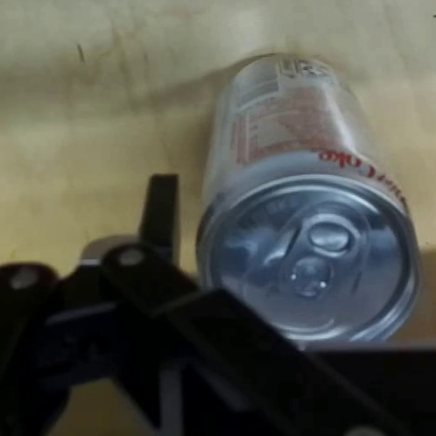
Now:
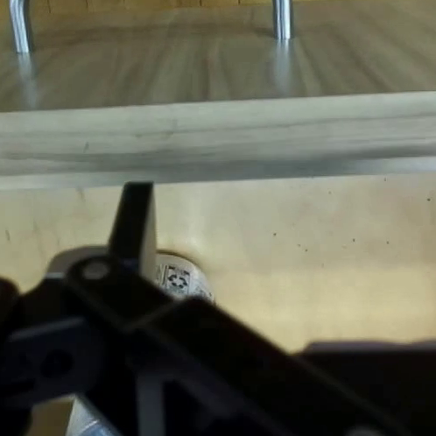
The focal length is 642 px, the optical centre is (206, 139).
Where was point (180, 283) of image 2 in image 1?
[311, 94]
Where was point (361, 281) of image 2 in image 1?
out of view
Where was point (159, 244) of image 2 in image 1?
[278, 47]
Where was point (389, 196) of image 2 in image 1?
out of view
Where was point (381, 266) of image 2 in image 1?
out of view
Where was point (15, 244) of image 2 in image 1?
[89, 64]
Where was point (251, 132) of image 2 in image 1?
out of view
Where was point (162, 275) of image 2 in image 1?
[286, 84]
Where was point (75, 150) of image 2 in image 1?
out of view
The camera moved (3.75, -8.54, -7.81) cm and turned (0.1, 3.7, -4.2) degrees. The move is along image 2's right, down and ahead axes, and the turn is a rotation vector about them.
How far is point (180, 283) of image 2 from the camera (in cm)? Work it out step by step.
In image 1: (311, 94)
Lens distortion: small
Without the rotation = (311, 94) rotated by (-0.1, -3.7, 4.2) degrees = (272, 102)
Disparity in y = 102 - 283 = -181 px
Pixels from centre = 102 - 139 = -37 px
Depth = (focal length * move down - pixels from centre * move ahead) / disparity = (642 * (-8.54) - (-37) * (-7.81)) / (-181) = (-5482.68 - 288.97) / (-181) = -5771.65 / (-181) = 31.9 cm
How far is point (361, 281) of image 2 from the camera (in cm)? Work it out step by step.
In image 1: out of view, so can't triangulate
Depth by eye: about 32.6 cm
